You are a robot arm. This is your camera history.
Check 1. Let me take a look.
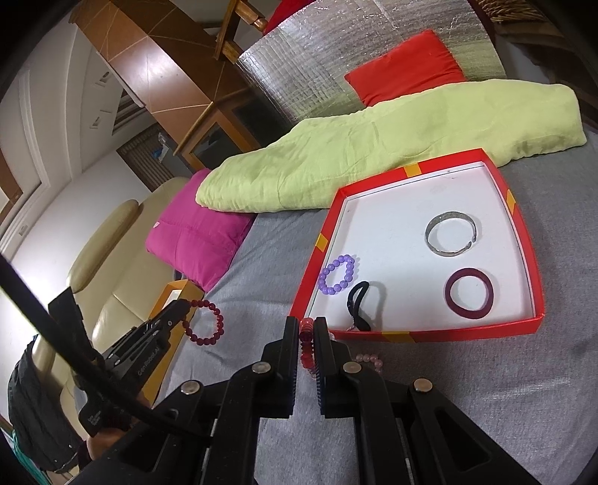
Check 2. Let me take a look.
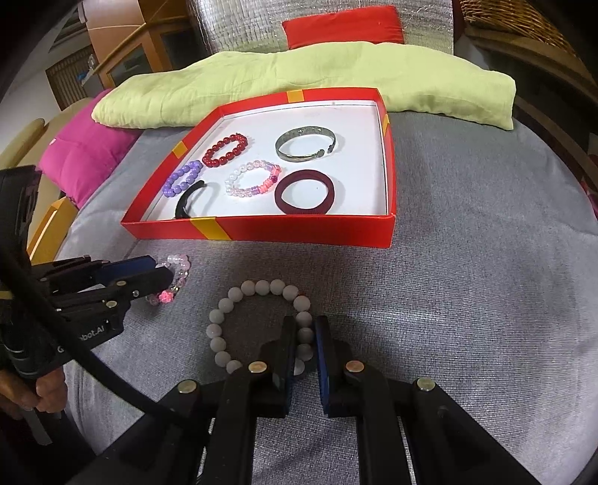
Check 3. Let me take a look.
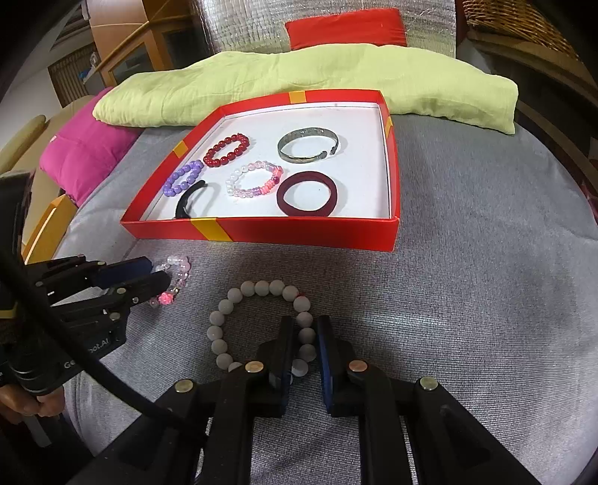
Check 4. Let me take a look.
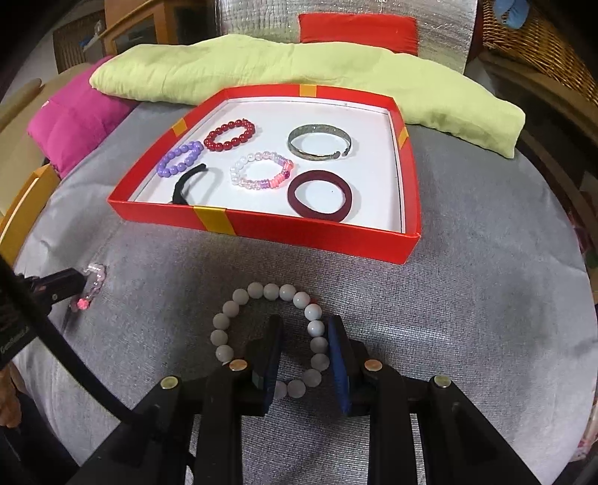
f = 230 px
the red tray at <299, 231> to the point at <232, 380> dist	9 cm
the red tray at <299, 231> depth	14 cm
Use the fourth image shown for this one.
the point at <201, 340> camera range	12 cm
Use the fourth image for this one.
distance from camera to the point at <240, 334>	12 cm
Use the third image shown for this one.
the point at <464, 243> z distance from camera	14 cm
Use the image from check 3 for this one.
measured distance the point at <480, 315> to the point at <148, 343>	23 cm
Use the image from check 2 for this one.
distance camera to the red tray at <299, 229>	14 cm
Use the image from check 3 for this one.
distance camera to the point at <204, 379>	11 cm
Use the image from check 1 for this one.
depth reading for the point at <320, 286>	30 cm
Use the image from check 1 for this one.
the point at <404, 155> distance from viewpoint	31 cm
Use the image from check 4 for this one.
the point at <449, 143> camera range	25 cm
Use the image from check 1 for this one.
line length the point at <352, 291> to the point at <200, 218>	50 cm
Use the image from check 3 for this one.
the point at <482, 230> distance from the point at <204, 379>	22 cm
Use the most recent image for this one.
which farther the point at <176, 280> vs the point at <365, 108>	The point at <365, 108>
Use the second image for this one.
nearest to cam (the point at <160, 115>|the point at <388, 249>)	The point at <388, 249>
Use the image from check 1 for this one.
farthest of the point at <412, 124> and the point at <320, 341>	The point at <412, 124>
